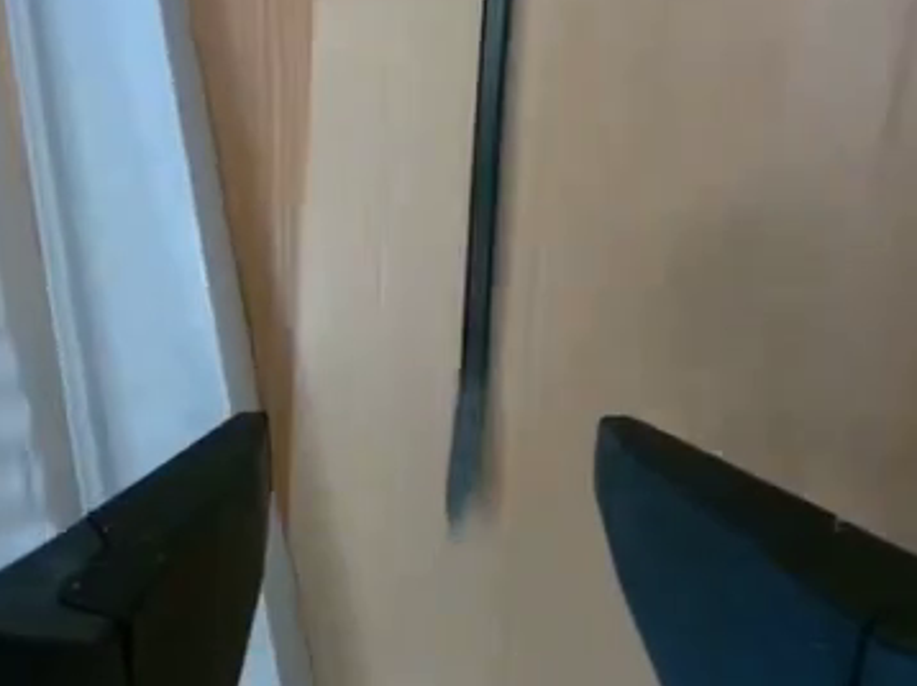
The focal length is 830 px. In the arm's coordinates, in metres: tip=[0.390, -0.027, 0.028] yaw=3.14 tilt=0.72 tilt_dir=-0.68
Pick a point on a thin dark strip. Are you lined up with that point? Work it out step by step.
Thin dark strip: at (480, 172)
Where the gripper would land, going straight down: (550, 430)
Gap right in the picture ≈ -0.010 m
Gap up in the picture ≈ 0.045 m
Picture right, in the arm's axes = (cos(yaw), sin(yaw)) = (cos(3.14), sin(3.14)) = (-1.000, 0.002)
Picture up, in the arm's axes = (-sin(yaw), cos(yaw)) = (-0.002, -1.000)
Move = gap right × picture right + gap up × picture up = -0.010 × (-1.000, 0.002) + 0.045 × (-0.002, -1.000) = (0.010, -0.045) m
New position = tip + move = (0.390, -0.027) + (0.010, -0.045) = (0.400, -0.072) m
Length of the move = √(0.010² + (-0.045)²) = 0.046 m
Lined up (within 0.02 m)? 0.046 ≥ 0.02, so no
